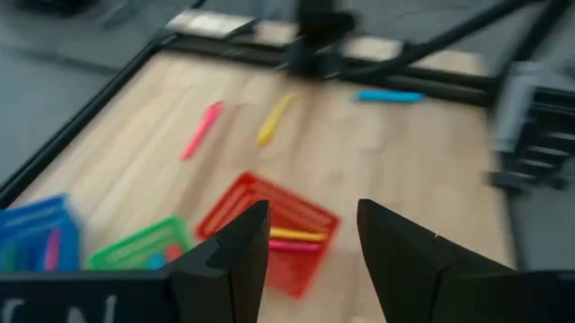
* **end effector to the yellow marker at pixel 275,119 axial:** 43.8 cm
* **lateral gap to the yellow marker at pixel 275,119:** 3.8 cm left
